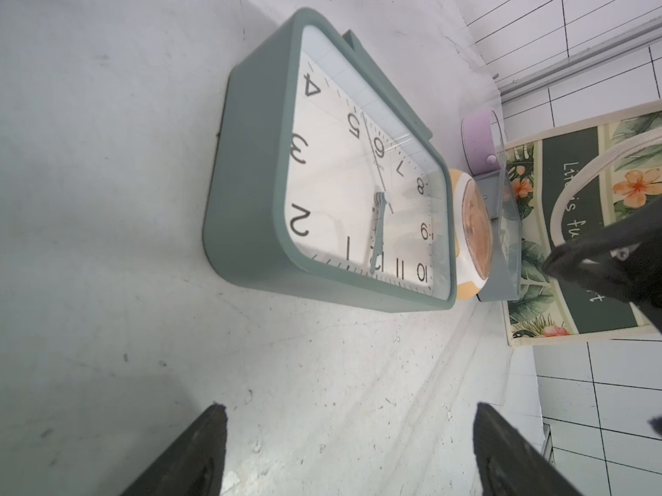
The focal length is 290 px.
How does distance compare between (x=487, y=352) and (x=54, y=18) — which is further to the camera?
(x=487, y=352)

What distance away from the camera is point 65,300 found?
0.080 metres

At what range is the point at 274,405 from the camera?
12.3 cm

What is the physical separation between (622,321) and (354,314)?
392 mm

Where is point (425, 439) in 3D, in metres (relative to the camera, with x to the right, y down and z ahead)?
(0.070, 0.132, 0.213)

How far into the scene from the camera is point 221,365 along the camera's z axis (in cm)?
10.9

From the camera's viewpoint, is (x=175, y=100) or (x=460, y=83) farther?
(x=460, y=83)

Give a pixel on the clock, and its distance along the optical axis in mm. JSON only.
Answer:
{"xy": [363, 182], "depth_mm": 135}

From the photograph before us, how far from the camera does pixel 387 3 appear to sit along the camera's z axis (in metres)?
0.255

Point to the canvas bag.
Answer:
[579,229]

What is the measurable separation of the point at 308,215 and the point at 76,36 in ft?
0.272

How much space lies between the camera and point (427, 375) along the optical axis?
0.746 ft

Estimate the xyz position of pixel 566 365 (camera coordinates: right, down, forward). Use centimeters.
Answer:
(49.8, 23.3, 59.8)

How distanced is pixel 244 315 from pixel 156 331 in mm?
32

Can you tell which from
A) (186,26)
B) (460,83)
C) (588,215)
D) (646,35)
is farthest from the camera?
(646,35)

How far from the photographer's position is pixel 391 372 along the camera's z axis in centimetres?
19.1

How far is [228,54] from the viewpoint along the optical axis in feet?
0.420

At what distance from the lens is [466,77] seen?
44.4cm

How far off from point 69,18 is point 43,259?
0.066 metres
